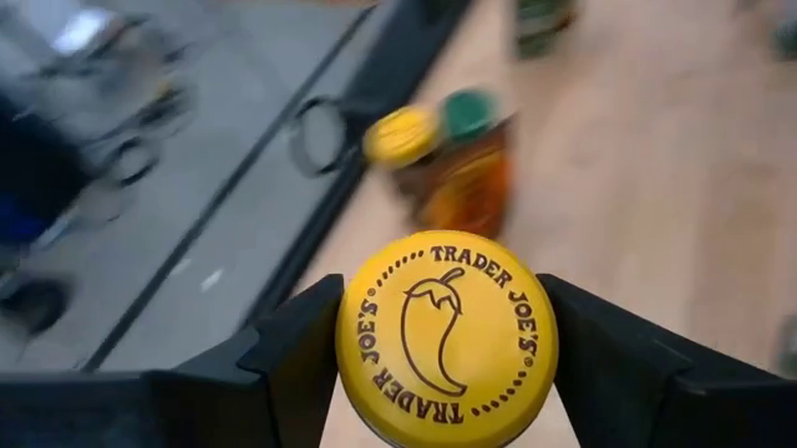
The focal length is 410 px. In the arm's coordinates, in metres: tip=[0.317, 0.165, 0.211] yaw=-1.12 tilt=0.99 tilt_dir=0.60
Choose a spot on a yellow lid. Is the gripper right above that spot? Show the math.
Yellow lid: pixel (446, 344)
Going straight down, the gripper lands at: (439, 298)
Gap right in the picture ≈ 0.004 m
Gap up in the picture ≈ -0.020 m
Picture right, in the arm's axes = (cos(yaw), sin(yaw)) = (cos(-1.12), sin(-1.12)) = (0.436, -0.900)
Picture up, in the arm's axes = (-sin(yaw), cos(yaw)) = (0.900, 0.436)
Move = gap right × picture right + gap up × picture up = 0.004 × (0.436, -0.900) + (-0.020) × (0.900, 0.436) = (-0.016, -0.012) m
New position = tip + move = (0.317, 0.165) + (-0.016, -0.012) = (0.301, 0.153) m
Distance to move = √((-0.016)² + (-0.012)²) = 0.02000 m
Lined up (within 0.02 m)? 0.02000 ≥ 0.02, so no
